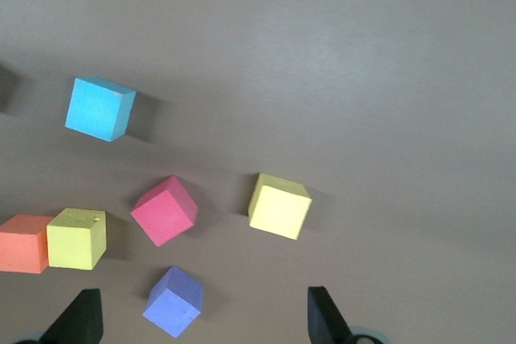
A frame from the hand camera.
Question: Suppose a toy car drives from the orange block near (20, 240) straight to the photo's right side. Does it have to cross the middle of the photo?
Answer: yes

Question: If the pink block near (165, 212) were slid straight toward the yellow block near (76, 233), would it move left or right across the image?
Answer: left

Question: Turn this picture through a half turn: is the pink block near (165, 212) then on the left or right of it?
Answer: right

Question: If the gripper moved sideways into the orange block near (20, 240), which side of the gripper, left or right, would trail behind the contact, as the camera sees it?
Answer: right

